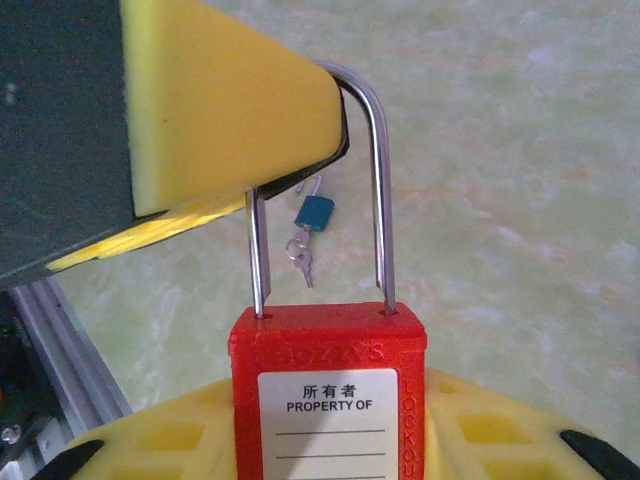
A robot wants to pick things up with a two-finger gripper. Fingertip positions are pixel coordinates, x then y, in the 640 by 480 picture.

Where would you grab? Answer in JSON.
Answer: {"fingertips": [[291, 217], [336, 231]]}

